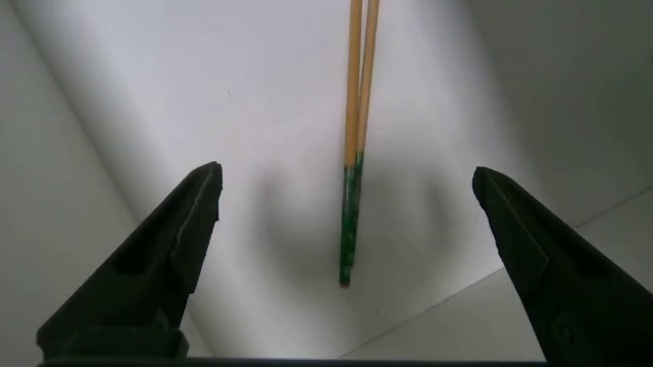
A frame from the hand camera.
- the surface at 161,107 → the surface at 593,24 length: 26 centimetres.
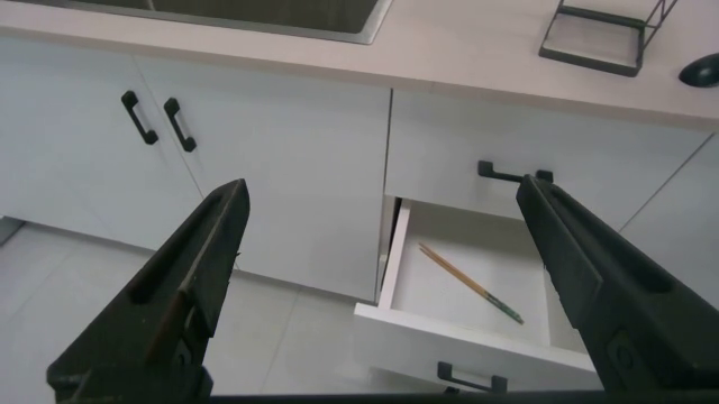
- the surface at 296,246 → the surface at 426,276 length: 28 centimetres.
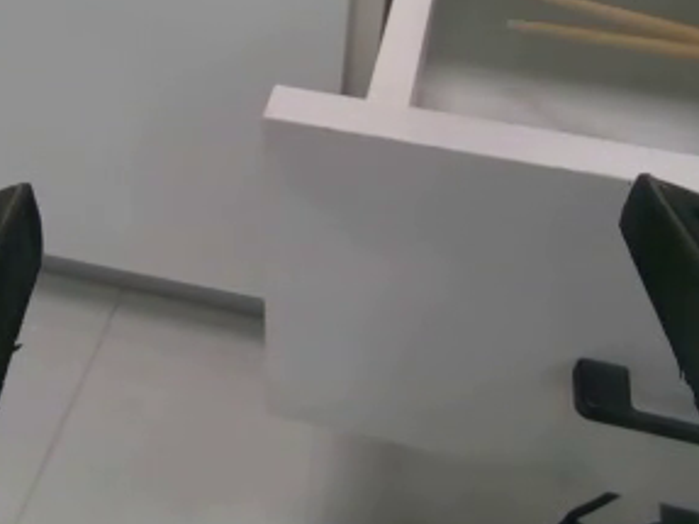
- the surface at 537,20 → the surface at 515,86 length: 8 centimetres.
